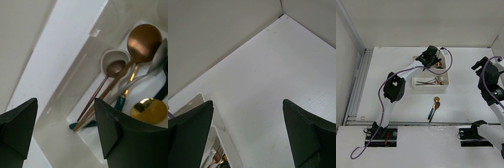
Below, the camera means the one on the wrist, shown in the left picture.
left shift needed to align gripper with the large copper spoon at (144, 36)?
No.
What's the along-axis gap between the gripper tips and the large copper spoon at (144, 36)? I need it in centimeters. Leave out the unit.
7.6
Determine the axial distance between the fingertips and the gold spoon at (149, 110). I need it in centimeters. Leave out the unit.
0.8
